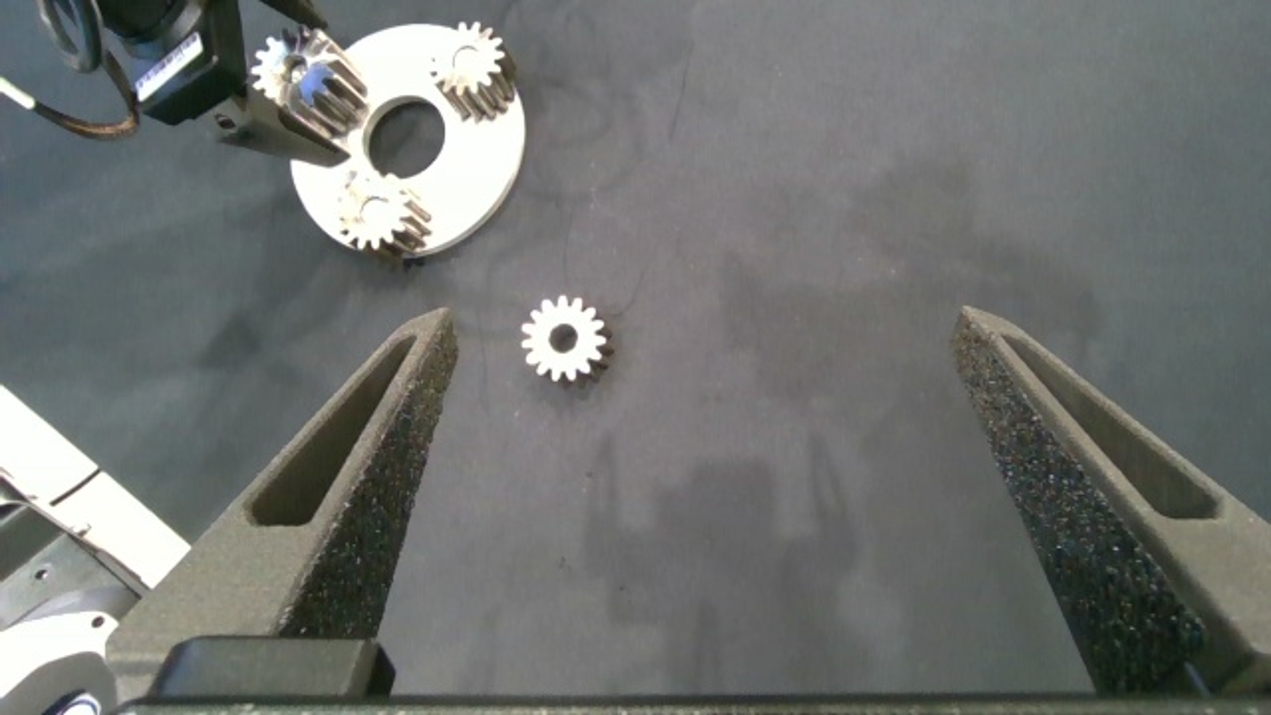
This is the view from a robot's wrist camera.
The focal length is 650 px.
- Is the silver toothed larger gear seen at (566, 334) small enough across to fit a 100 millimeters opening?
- Yes
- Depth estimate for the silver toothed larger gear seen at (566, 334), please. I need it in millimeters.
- 322 millimeters
